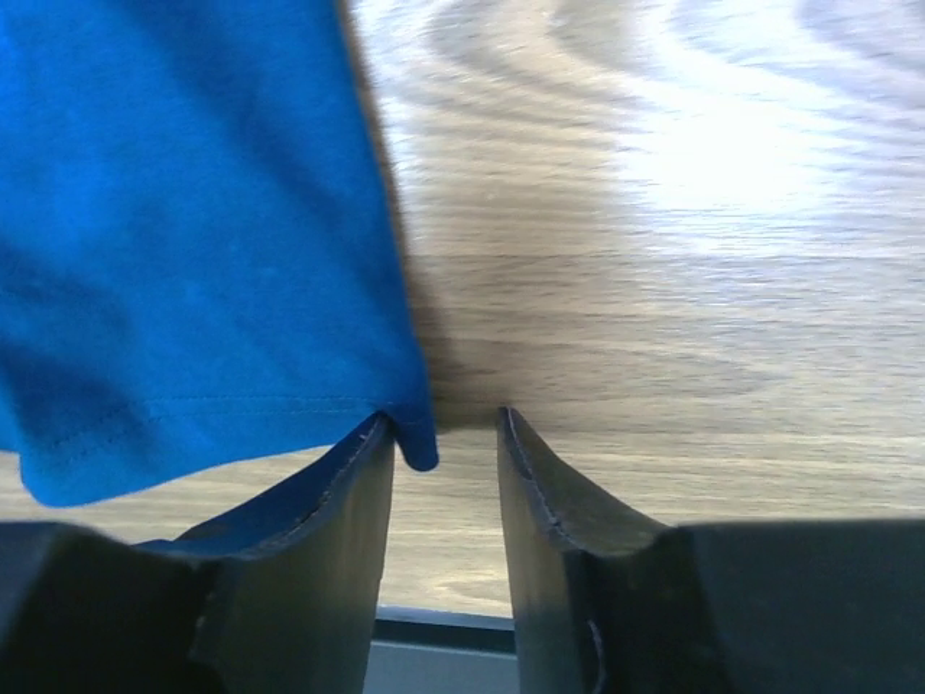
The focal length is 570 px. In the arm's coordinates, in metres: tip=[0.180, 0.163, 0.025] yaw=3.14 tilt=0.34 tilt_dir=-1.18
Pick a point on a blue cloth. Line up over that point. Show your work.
Blue cloth: pixel (204, 307)
Spot straight below the gripper: (447, 415)
Offset right in the image ≈ -0.056 m
Offset up in the image ≈ 0.034 m
Image right, in the arm's axes = (cos(yaw), sin(yaw)) = (cos(3.14), sin(3.14)) = (-1.000, 0.002)
Image up, in the arm's axes = (-sin(yaw), cos(yaw)) = (-0.002, -1.000)
Move = offset right * image right + offset up * image up = -0.056 * (-1.000, 0.002) + 0.034 * (-0.002, -1.000) = (0.056, -0.034) m
New position = tip + move = (0.180, 0.163) + (0.056, -0.034) = (0.236, 0.129) m
Distance to move = sqrt(0.056^2 + (-0.034)^2) = 0.066 m
Lined up to begin with (within 0.02 m)? 0.066 >= 0.02, so no
